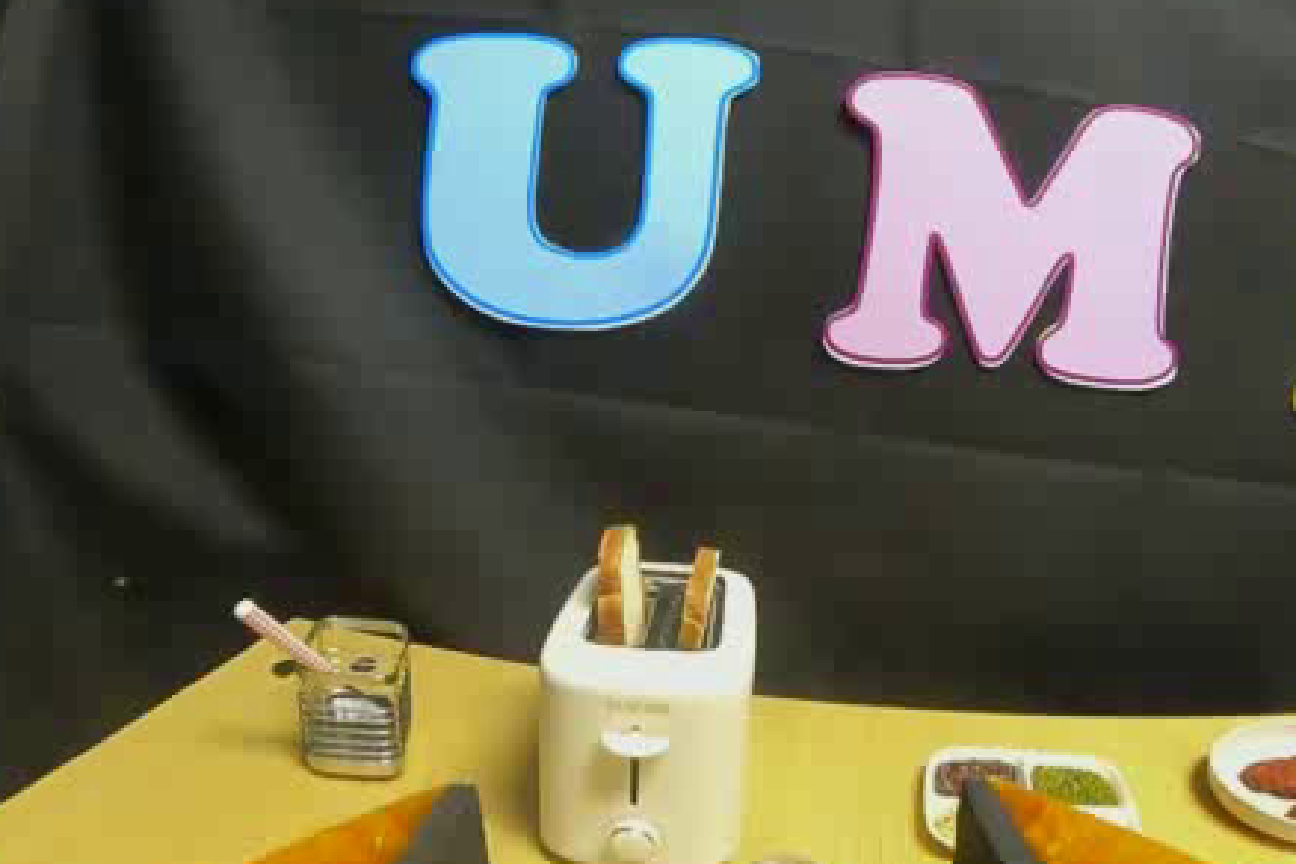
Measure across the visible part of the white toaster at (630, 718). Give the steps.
Actual size: about 11.3 cm
Edge pixels: (543, 715), (747, 724)
Apparent size = sqrt((747 - 543)^2 + (724 - 715)^2) = 204 px
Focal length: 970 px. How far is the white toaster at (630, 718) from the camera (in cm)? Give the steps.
Distance from the camera = focal length * actual size / apparent size = 970 * 11.3 / 204 = 53.7 cm
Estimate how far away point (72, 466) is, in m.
0.808
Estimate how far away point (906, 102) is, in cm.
83.5
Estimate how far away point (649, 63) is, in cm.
81.9
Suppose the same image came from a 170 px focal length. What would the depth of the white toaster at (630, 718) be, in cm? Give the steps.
Distance from the camera = focal length * actual size / apparent size = 170 * 11.3 / 204 = 9.4 cm
